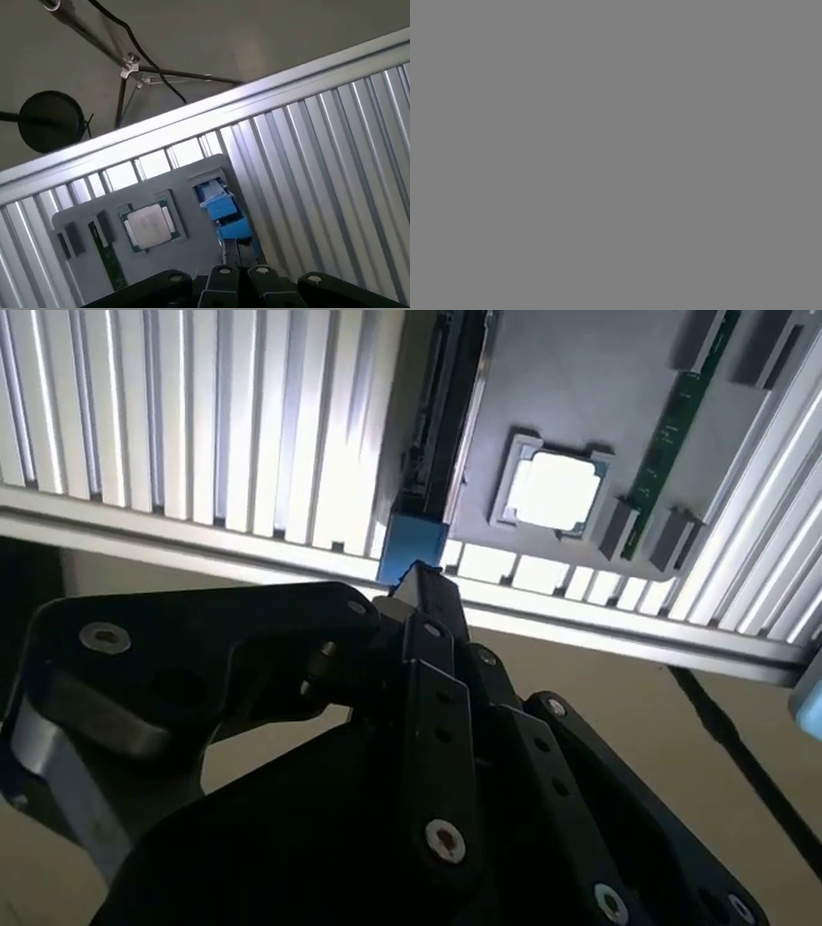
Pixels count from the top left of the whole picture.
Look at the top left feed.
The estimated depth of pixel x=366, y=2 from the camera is 113.3 cm.
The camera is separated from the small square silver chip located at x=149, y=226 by 32.6 cm.
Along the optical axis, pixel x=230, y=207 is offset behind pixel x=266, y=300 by 10.0 cm.
